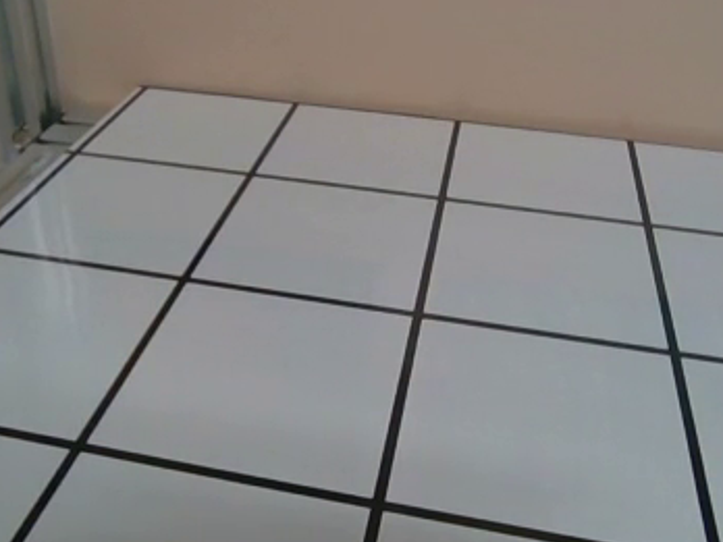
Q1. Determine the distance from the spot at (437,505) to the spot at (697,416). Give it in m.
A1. 0.105 meters.

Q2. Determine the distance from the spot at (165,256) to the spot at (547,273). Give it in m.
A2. 0.168 meters.

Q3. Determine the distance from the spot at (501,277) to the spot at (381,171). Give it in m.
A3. 0.109 meters.

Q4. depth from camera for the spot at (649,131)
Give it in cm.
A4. 48.8 centimeters.

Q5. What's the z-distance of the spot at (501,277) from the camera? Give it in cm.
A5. 36.0 centimeters.

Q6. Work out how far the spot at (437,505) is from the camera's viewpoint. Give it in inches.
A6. 9.9 inches.

